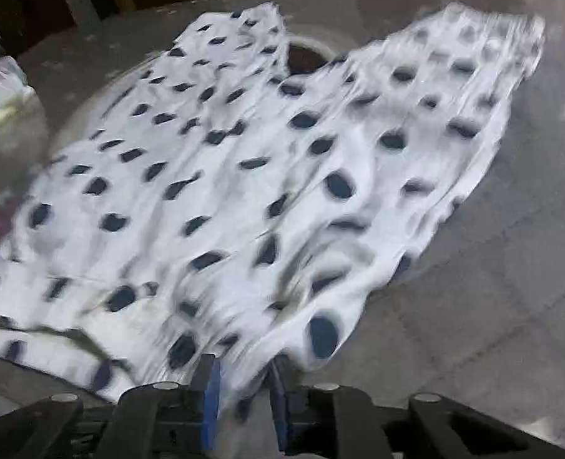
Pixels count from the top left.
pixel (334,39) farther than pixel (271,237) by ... 23.6 centimetres
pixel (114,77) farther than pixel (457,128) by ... 22.6 centimetres
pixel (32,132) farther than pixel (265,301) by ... 26.5 centimetres
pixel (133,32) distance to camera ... 69.1 centimetres
